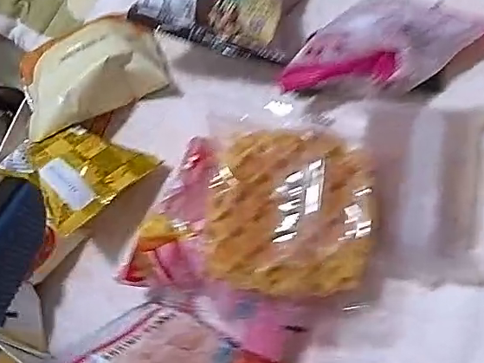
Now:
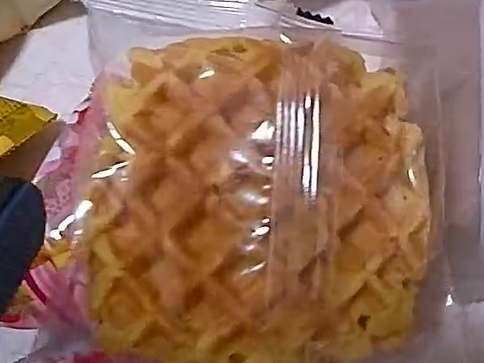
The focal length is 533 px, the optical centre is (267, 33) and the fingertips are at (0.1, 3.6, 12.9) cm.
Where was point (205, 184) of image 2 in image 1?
[265, 199]
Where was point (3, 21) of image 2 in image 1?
[121, 95]
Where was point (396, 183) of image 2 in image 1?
[354, 206]
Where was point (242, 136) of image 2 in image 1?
[284, 179]
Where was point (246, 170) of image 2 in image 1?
[284, 194]
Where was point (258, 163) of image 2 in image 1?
[290, 191]
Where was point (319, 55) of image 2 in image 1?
[322, 142]
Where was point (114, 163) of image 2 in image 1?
[225, 187]
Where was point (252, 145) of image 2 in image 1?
[287, 184]
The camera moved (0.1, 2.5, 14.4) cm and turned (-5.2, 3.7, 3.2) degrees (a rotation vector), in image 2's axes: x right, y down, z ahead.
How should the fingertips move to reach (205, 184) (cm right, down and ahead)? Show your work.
Same point in image 1: (265, 199)
Lens distortion: too large to triangulate
Estimated depth ~ 11.0 cm
Right of the camera = (x - centre x) * depth / focal length = (205 - 267) * 11.0 / 533 = -1.3 cm
Down from the camera = (y - centre y) * depth / focal length = (184 - 33) * 11.0 / 533 = 3.1 cm
From the fingertips = (right, down, depth) - fingertips = (-1.3, 3.1, 11.0) - (0.1, 3.6, 12.9) = (-1.4, -0.5, -1.9) cm
Would closing now pinch that exact spot? yes
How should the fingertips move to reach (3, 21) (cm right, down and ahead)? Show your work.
Same point in image 1: (121, 95)
Lens distortion: too large to triangulate
Estimated depth ~ 25.4 cm
Right of the camera ~ -13.7 cm
Down from the camera ~ -0.6 cm
From the fingertips = (right, down, depth) - fingertips = (-13.7, -0.6, 25.4) - (0.1, 3.6, 12.9) = (-13.8, -4.2, 12.5) cm
Would closing now pinch that exact spot? no
